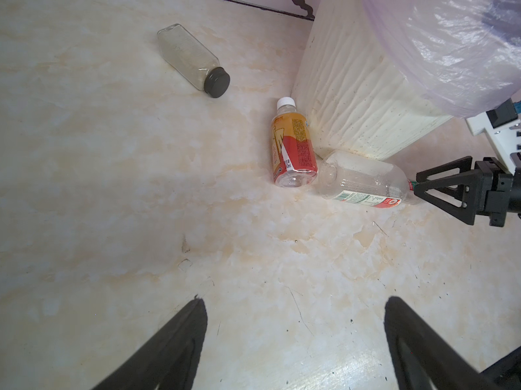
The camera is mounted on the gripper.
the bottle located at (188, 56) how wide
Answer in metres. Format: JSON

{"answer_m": 0.052}

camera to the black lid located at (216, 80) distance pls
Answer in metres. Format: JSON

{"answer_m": 0.326}

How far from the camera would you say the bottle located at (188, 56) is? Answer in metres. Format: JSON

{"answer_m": 0.320}

